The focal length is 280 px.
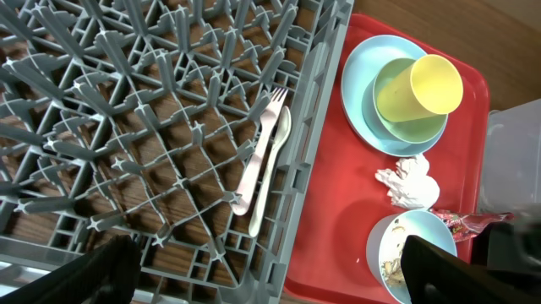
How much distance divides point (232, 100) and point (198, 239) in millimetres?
173

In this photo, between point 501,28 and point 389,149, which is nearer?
point 389,149

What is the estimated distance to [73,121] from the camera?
0.961ft

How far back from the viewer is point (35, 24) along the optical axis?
0.30 m

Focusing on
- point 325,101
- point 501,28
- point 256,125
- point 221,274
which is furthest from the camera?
point 501,28

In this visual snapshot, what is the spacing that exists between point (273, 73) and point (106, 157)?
217 millimetres

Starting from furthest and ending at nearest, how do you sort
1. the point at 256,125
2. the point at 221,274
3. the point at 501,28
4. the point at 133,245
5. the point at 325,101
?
the point at 501,28, the point at 256,125, the point at 221,274, the point at 325,101, the point at 133,245

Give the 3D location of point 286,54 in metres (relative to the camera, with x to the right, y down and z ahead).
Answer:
(0.020, -0.136, 0.380)

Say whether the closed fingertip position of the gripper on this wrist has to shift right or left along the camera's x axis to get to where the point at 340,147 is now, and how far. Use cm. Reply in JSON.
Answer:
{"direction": "right", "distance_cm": 9.7}

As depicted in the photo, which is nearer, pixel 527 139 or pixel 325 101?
pixel 325 101

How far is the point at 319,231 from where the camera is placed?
360 millimetres

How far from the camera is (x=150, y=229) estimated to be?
12.14 inches

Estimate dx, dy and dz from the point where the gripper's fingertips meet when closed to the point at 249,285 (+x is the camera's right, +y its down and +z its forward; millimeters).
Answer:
(-22, 111, 201)

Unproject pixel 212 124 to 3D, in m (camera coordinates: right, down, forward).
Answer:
(-0.073, -0.035, 0.342)

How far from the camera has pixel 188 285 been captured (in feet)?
1.01

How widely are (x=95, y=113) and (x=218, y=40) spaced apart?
16.7 centimetres

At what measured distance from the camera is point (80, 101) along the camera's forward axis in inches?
11.92

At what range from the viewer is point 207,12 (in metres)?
0.35

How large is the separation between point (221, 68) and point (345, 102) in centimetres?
17.3

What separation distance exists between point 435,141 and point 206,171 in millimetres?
325

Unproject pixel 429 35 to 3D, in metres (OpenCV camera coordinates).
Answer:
(0.266, -0.198, 0.457)

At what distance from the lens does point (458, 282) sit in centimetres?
6.7

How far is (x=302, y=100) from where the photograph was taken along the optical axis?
1.070 feet

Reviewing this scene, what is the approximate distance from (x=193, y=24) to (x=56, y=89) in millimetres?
173

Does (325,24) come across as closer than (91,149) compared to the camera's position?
No

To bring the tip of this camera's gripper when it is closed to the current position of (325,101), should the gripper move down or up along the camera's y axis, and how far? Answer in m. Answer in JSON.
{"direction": "up", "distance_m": 0.085}

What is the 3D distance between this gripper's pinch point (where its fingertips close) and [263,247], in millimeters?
211
